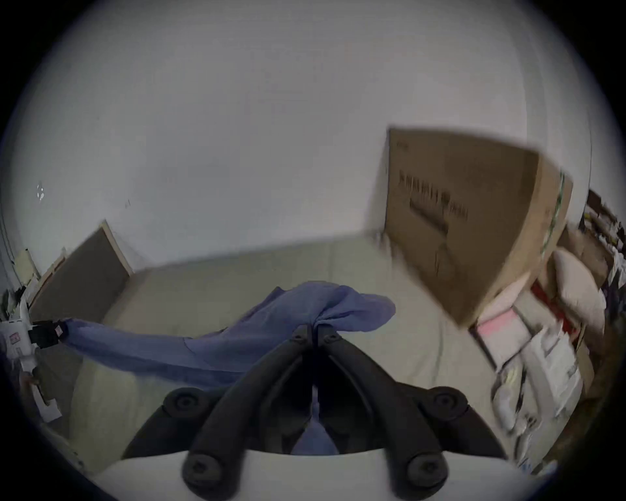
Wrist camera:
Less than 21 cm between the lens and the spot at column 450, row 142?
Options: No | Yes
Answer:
No
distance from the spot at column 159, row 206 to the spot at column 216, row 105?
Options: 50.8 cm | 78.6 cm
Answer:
50.8 cm
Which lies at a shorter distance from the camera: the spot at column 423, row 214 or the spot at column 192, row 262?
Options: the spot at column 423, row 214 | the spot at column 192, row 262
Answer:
the spot at column 423, row 214
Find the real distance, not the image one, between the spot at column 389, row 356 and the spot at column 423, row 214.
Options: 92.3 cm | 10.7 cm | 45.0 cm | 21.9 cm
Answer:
45.0 cm
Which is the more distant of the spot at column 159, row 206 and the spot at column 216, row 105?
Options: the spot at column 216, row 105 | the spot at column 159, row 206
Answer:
the spot at column 159, row 206
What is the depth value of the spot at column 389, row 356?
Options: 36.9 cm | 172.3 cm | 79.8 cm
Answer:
36.9 cm
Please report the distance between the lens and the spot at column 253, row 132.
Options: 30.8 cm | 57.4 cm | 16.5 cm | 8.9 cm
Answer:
57.4 cm
